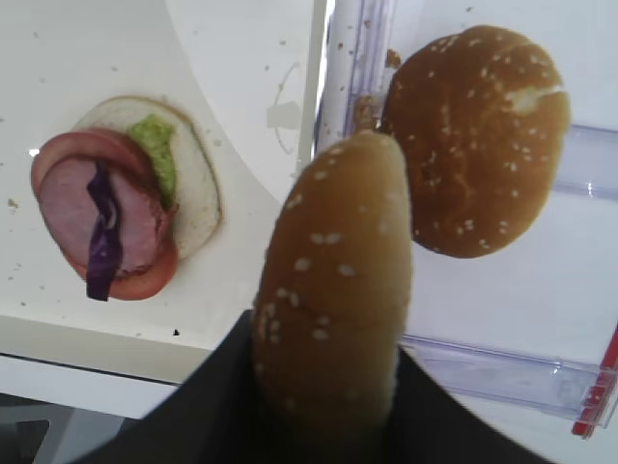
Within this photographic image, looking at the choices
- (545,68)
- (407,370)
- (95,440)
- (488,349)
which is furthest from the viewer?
(95,440)

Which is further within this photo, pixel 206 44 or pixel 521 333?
pixel 521 333

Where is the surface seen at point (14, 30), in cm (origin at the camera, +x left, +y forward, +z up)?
(15.0, 23.8, 9.4)

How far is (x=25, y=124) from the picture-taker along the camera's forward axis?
255 mm

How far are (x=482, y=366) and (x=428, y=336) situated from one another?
0.038 m

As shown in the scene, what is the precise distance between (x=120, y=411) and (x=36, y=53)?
0.232 meters

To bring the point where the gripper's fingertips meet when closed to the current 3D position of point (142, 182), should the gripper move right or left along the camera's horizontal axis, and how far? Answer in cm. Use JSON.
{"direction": "left", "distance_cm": 8.0}

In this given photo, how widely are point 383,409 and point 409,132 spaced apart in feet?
0.424

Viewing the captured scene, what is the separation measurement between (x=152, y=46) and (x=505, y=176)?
0.177m

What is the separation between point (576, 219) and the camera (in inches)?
9.69

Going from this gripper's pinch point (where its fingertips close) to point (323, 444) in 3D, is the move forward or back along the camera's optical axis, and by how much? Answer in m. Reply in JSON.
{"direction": "back", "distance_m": 0.044}

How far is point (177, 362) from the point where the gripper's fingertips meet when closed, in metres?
0.198

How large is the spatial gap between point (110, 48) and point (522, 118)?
19.5 centimetres

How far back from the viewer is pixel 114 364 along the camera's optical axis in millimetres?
285

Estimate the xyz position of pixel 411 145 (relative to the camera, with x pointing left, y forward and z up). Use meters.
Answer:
(-0.039, 0.185, 0.028)

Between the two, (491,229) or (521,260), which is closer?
(491,229)

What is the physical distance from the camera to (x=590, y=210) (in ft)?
0.799

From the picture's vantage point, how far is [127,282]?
248 mm

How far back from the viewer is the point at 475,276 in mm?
263

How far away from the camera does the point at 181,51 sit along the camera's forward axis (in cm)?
23.4

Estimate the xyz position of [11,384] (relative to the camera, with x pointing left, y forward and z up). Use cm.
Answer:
(20.7, 32.7, -11.5)

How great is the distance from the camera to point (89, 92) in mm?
246

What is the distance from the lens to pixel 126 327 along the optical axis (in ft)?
0.977

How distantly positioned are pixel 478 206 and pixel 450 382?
16.3 cm

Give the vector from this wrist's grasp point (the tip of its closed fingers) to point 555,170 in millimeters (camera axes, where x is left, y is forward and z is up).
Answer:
(-82, 41, 49)

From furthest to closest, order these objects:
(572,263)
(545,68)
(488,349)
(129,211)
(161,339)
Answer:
(161,339) → (488,349) → (572,263) → (129,211) → (545,68)
